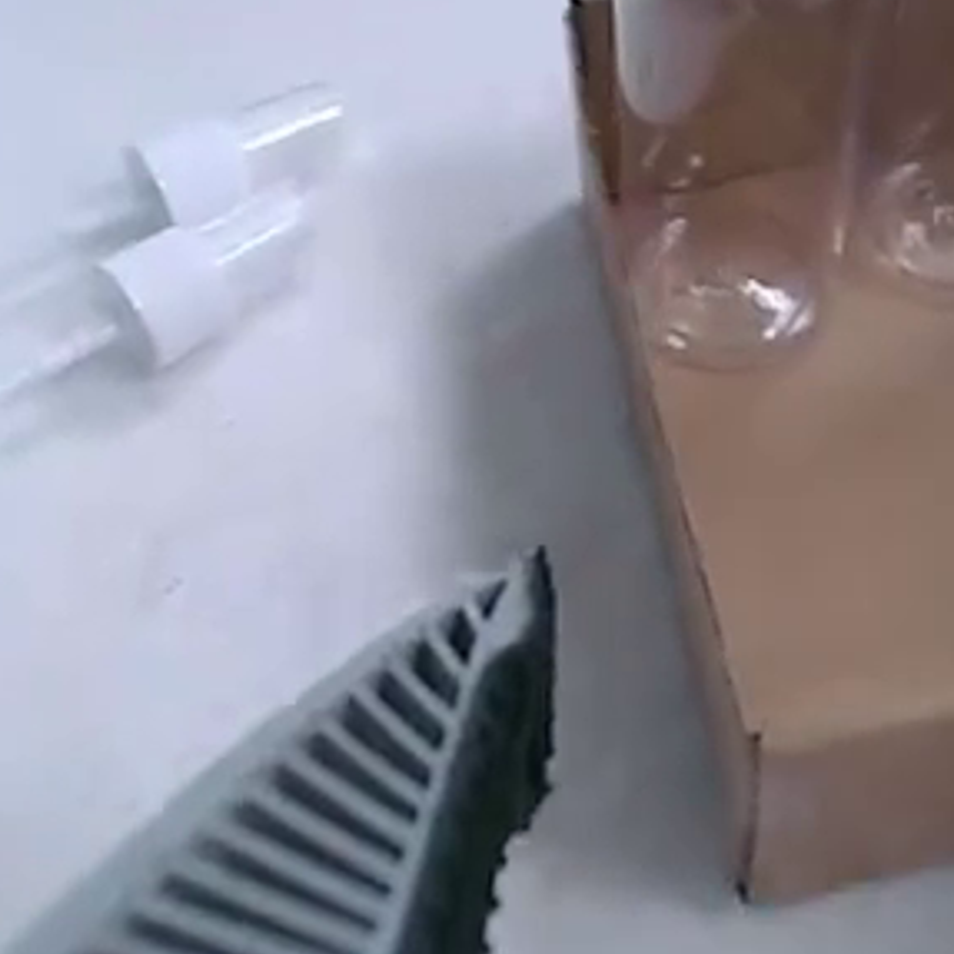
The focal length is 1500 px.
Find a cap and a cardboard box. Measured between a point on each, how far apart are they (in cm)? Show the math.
Cap: at (184, 287), depth ~ 34.1 cm
Cardboard box: at (952, 526), depth ~ 31.5 cm
Gap across the image ~ 17.6 cm
Depth gap = 34.1 - 31.5 = 2.6 cm
Total distance = sqrt(gap across the image**2 + depth gap**2) = sqrt(17.6**2 + 2.6**2) = 17.8 cm
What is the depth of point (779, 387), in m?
0.34
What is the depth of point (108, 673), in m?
0.30
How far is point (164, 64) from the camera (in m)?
0.42
